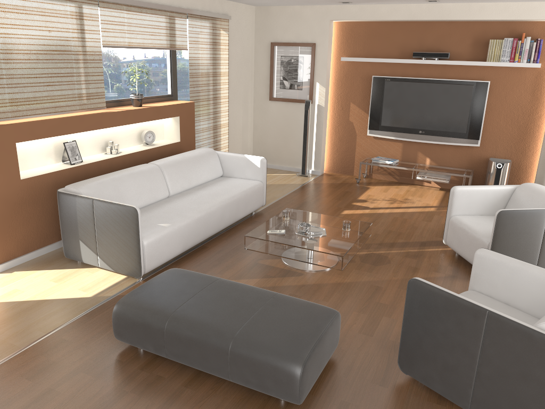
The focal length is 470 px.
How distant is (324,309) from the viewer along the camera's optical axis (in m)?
2.89

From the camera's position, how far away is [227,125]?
23.2ft

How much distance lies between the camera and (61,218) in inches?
159

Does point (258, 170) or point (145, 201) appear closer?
point (145, 201)

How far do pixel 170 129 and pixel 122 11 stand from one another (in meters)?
1.54

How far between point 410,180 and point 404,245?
8.58 feet

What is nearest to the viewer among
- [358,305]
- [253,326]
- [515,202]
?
[253,326]

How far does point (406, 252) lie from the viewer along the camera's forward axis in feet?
15.2

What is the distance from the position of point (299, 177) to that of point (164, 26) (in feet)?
9.85

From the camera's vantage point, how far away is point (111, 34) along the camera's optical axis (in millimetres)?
4774

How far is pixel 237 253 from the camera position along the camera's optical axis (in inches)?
176

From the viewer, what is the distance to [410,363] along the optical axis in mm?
2721

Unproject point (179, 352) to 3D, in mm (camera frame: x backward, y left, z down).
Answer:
(-2727, 537, 856)

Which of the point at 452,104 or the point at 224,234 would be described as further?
the point at 452,104

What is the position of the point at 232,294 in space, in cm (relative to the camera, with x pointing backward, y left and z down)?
(-300, 26, 57)

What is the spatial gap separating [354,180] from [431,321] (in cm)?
481

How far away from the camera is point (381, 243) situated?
483 cm

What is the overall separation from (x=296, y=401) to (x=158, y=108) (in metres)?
3.97

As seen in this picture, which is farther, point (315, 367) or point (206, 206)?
point (206, 206)

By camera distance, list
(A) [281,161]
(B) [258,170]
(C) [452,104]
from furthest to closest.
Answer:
(A) [281,161] → (C) [452,104] → (B) [258,170]

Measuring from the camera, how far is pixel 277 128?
25.1ft

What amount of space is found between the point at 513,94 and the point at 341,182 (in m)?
2.58

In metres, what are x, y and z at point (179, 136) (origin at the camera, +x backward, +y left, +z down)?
(-5.94, 1.17, -0.85)
